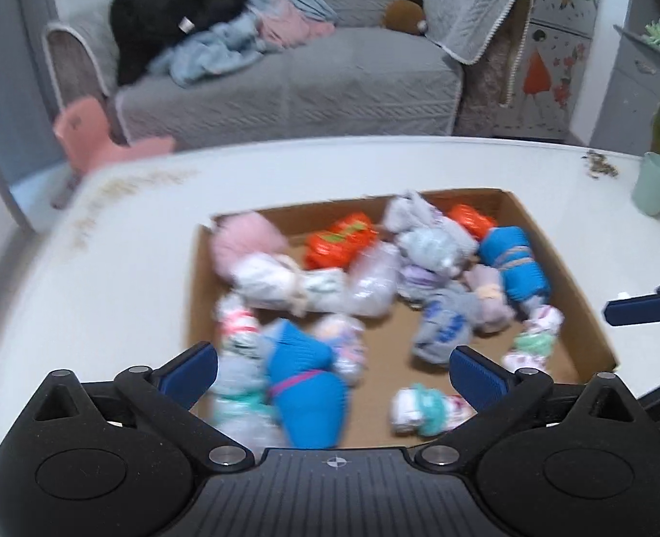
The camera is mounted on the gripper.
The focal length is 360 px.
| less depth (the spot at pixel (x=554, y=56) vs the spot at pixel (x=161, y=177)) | spot at pixel (x=161, y=177) |
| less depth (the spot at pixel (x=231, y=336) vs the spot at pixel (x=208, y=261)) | spot at pixel (x=231, y=336) |
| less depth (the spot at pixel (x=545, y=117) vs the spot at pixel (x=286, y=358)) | spot at pixel (x=286, y=358) |
